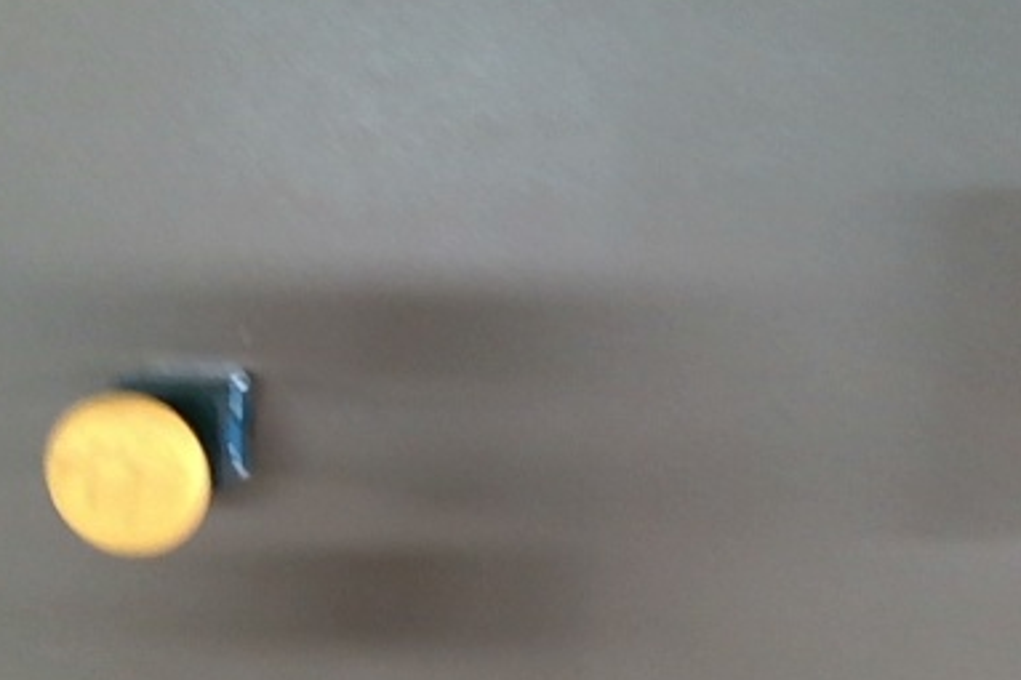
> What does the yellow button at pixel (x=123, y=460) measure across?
1.5 in
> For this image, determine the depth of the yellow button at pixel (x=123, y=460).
9.7 in
